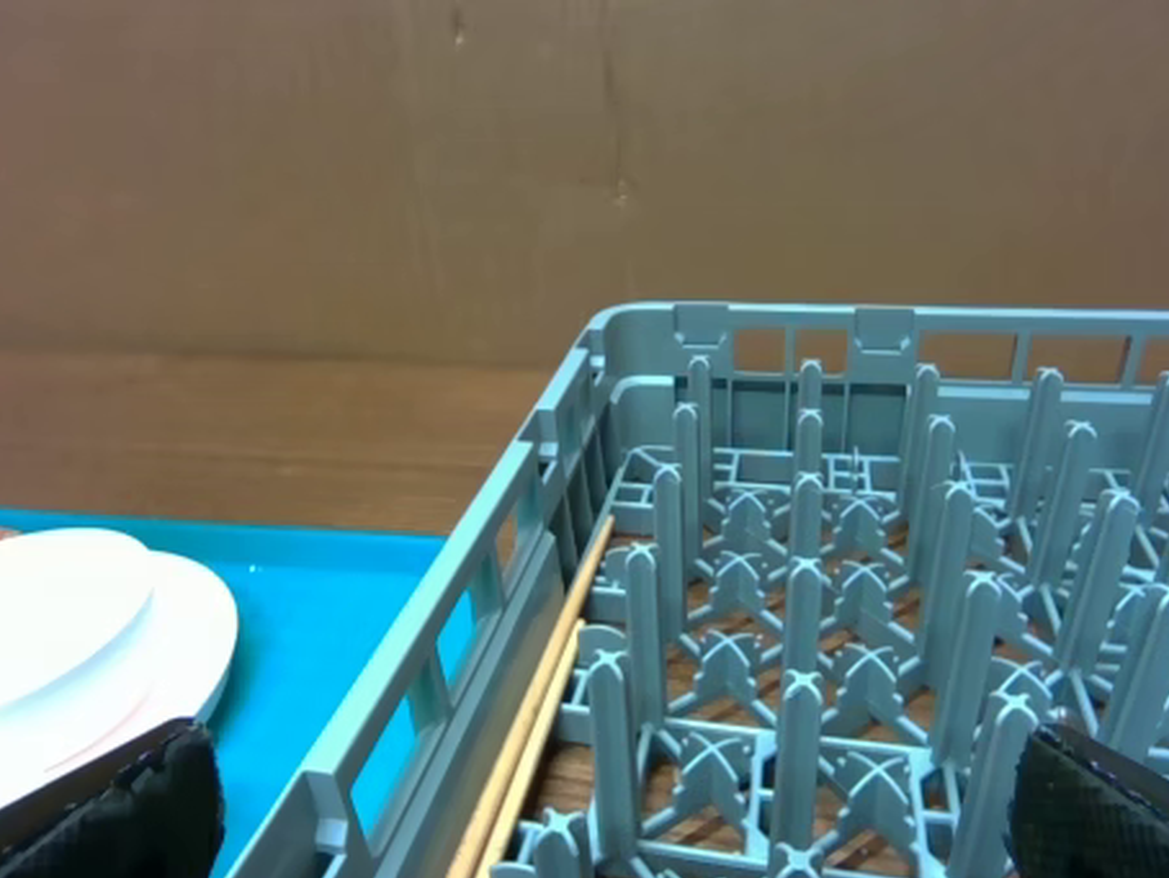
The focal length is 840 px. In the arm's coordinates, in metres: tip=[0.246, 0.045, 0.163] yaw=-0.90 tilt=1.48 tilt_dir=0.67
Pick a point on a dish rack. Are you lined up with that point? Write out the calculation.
Dish rack: at (961, 544)
Where the gripper would land if lowered vertically: below the picture
Gap right in the picture: about 0.120 m
Gap up in the picture: about 0.180 m
Picture right, in the arm's axes = (cos(yaw), sin(yaw)) = (cos(-0.90), sin(-0.90)) = (0.622, -0.783)
Picture up, in the arm's axes = (-sin(yaw), cos(yaw)) = (0.783, 0.622)
Move = gap right * picture right + gap up * picture up = 0.120 * (0.622, -0.783) + 0.180 * (0.783, 0.622) = (0.216, 0.018) m
Target = tip + move = (0.246, 0.045) + (0.216, 0.018) = (0.462, 0.063) m
Length of the move = sqrt(0.216^2 + 0.018^2) = 0.217 m
Lined up (within 0.02 m)? 0.217 >= 0.02, so no
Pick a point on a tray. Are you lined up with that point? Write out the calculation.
Tray: at (320, 583)
Where the gripper would land if lowered vertically: below the picture
Gap right in the picture: about -0.157 m
Gap up in the picture: about 0.267 m
Picture right, in the arm's axes = (cos(yaw), sin(yaw)) = (cos(-0.90), sin(-0.90)) = (0.622, -0.783)
Picture up, in the arm's axes = (-sin(yaw), cos(yaw)) = (0.783, 0.622)
Move = gap right * picture right + gap up * picture up = -0.157 * (0.622, -0.783) + 0.267 * (0.783, 0.622) = (0.111, 0.289) m
Target = tip + move = (0.246, 0.045) + (0.111, 0.289) = (0.357, 0.334) m
Length of the move = sqrt(0.111^2 + 0.289^2) = 0.310 m
Lined up (within 0.02 m)? 0.310 >= 0.02, so no
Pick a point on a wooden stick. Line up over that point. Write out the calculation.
Wooden stick: at (531, 724)
Where the gripper would land if lowered vertically: below the picture
Gap right in the picture: about -0.038 m
Gap up in the picture: about 0.150 m
Picture right, in the arm's axes = (cos(yaw), sin(yaw)) = (cos(-0.90), sin(-0.90)) = (0.622, -0.783)
Picture up, in the arm's axes = (-sin(yaw), cos(yaw)) = (0.783, 0.622)
Move = gap right * picture right + gap up * picture up = -0.038 * (0.622, -0.783) + 0.150 * (0.783, 0.622) = (0.094, 0.123) m
Target = tip + move = (0.246, 0.045) + (0.094, 0.123) = (0.340, 0.168) m
Length of the move = sqrt(0.094^2 + 0.123^2) = 0.155 m
Lined up before moving (within 0.02 m)? 0.155 >= 0.02, so no
